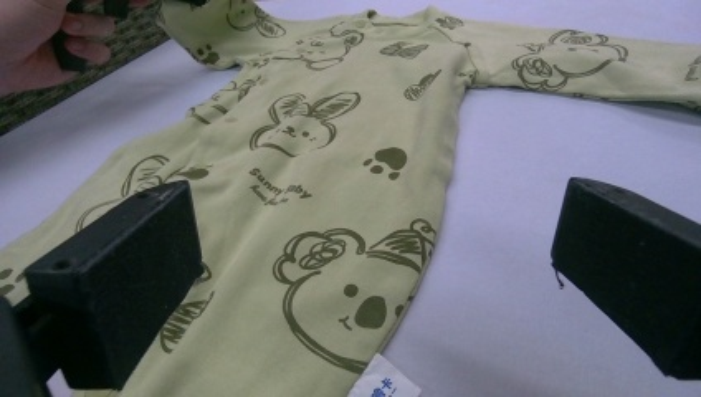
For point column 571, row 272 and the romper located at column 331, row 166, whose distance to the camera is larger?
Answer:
Probably the romper located at column 331, row 166.
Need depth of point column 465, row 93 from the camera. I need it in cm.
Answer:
Close to 25.8 centimetres.
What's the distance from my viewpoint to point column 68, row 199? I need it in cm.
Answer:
25.0 centimetres or so.
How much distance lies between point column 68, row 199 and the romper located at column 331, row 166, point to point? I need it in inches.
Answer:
Estimated: 7.4 inches.
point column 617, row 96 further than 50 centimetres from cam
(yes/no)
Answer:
no
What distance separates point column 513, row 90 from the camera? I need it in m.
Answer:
Close to 0.249 metres.
